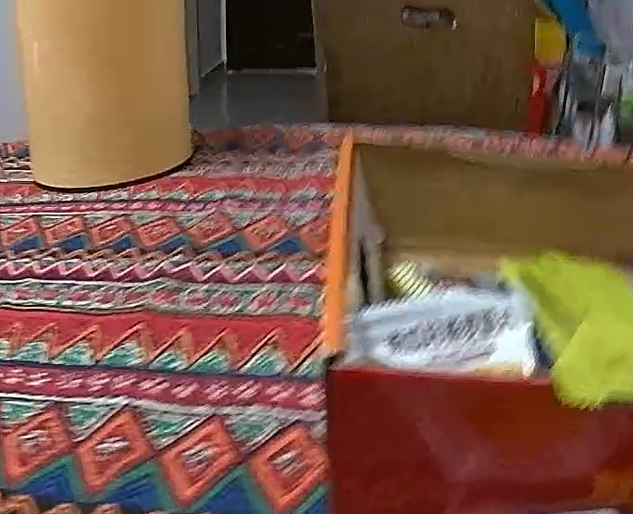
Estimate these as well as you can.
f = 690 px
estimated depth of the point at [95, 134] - 51.8 centimeters
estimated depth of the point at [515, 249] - 41.5 centimeters
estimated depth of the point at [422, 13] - 112.5 centimeters
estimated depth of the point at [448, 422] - 19.6 centimeters
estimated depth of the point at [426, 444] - 20.1 centimeters
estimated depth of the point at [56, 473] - 24.8 centimeters
